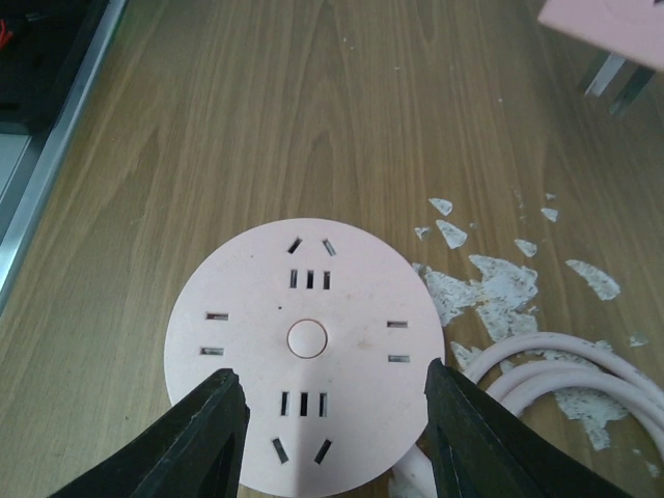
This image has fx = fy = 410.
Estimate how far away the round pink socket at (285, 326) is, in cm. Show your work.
Real span ≈ 9.8 cm
Edges: (218, 249), (398, 458)
Span in pixels = sqrt((398 - 218)^2 + (458 - 249)^2) = 276 px
Distance from the camera = focal length * real span / span in pixels = 410 * 9.8 / 276 = 14.6 cm
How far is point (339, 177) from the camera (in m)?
0.214
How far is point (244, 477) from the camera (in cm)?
12.4
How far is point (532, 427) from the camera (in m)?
0.164
